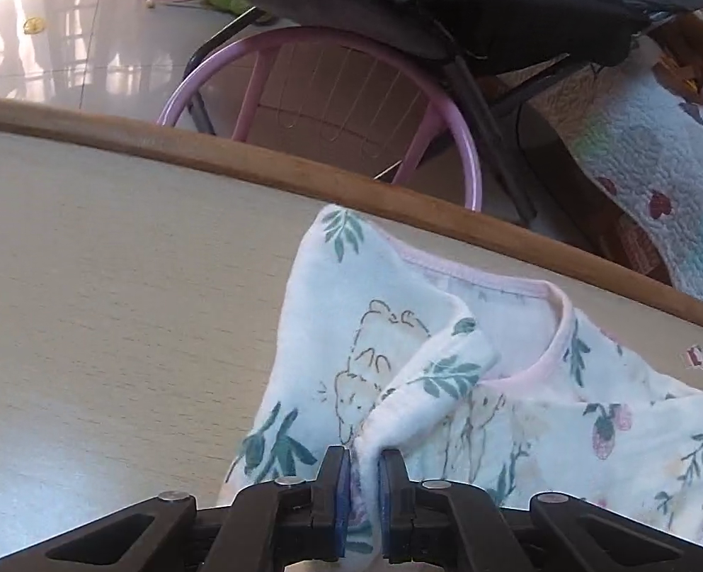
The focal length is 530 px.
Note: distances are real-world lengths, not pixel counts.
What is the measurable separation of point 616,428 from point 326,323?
0.146 meters

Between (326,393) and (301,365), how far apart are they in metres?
0.012

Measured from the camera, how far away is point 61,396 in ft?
0.518

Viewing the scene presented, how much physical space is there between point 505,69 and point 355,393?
1.983 feet

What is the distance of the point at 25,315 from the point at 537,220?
1.029 m

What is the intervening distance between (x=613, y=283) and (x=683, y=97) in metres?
0.681

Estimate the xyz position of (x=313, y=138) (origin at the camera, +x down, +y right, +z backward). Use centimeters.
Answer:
(-19.6, -5.2, -68.7)

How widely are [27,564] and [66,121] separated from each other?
0.212m

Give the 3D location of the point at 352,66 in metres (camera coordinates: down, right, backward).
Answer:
(-0.261, -0.001, -0.593)

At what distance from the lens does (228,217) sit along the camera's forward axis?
220mm

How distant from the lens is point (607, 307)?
0.896 ft

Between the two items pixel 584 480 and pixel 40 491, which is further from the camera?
pixel 584 480

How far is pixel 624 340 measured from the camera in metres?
0.264

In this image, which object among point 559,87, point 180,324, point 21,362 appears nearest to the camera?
point 21,362

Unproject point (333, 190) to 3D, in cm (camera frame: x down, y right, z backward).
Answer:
(-4.4, -0.8, -24.2)

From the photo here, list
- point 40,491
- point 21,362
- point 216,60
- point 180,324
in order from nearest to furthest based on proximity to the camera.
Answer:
1. point 40,491
2. point 21,362
3. point 180,324
4. point 216,60

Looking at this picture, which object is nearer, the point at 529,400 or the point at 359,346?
the point at 359,346

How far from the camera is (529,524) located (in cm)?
8.5

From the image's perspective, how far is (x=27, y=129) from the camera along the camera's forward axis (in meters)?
0.208

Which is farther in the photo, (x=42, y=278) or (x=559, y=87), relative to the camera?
(x=559, y=87)

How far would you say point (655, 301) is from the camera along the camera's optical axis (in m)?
0.287

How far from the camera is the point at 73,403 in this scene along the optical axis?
0.520 feet

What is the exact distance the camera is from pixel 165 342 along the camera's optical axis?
18.2 cm
